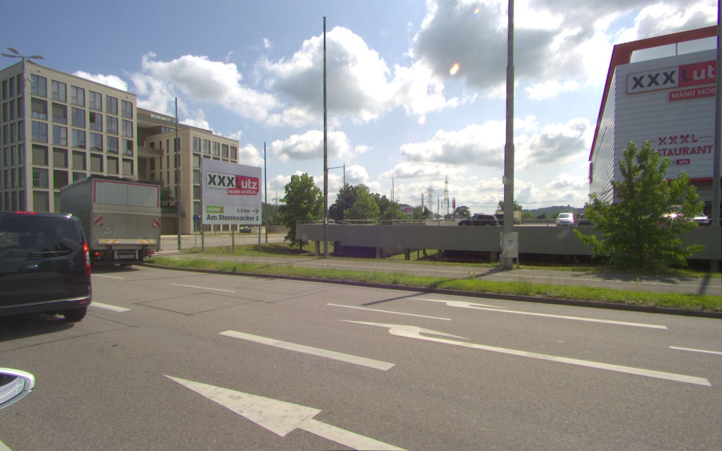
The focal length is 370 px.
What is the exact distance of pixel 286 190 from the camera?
39.5m

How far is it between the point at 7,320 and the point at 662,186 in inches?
696

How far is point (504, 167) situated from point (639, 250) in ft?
16.8

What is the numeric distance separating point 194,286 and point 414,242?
13054 millimetres

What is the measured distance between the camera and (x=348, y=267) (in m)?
14.7

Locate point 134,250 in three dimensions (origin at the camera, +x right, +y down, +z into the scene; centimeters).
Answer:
(-972, 76, 1583)

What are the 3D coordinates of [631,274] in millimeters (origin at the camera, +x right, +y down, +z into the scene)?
(8451, 1264, 11541)

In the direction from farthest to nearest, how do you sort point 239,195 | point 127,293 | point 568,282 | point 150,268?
point 239,195 → point 150,268 → point 568,282 → point 127,293

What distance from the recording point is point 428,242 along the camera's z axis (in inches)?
813

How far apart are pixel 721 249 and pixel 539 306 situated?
488 inches

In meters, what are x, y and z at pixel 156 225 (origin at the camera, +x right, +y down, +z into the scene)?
(-9.06, -0.31, 16.31)

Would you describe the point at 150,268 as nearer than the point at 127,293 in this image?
No

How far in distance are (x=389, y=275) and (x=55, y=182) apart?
71.8 meters

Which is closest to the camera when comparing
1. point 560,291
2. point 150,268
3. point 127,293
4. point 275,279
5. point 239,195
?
point 560,291

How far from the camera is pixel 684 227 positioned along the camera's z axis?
11.6 meters

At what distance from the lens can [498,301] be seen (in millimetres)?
8587

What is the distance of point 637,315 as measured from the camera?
7039 millimetres

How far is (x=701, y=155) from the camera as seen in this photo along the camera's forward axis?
179 ft

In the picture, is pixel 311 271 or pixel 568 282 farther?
pixel 311 271

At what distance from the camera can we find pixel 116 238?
15.4 meters

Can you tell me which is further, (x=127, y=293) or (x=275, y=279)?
(x=275, y=279)

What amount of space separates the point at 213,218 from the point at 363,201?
29.4m

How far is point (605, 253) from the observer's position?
13.3m
